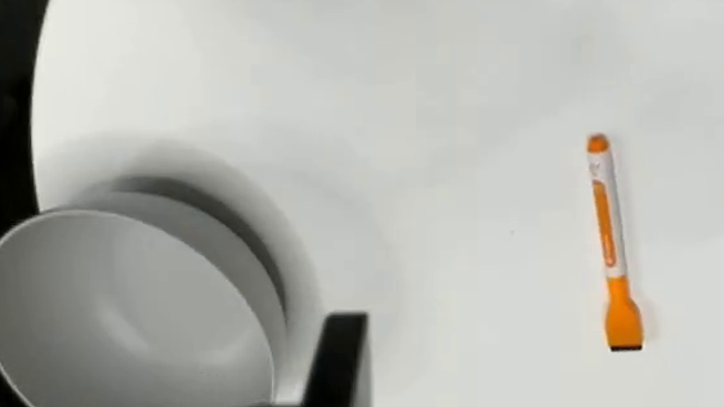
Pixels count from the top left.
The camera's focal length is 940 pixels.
Find out if the bowl @ (128, 330) is farther than 30 cm from the camera
Format: JSON
Answer:
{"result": true}
Range to the marker @ (609, 219), in cm? Format: JSON
Answer:
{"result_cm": 47}
Is point (17, 330) farther from the camera than point (713, 237)? Format: JSON
Answer:
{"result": true}
Depth of point (299, 340) minus depth of point (621, 169), in cm? Format: JSON
Answer:
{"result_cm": 11}
Please tell me whether point (513, 3) or point (451, 376) is farther from the camera. Format: JSON
Answer:
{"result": "point (451, 376)"}
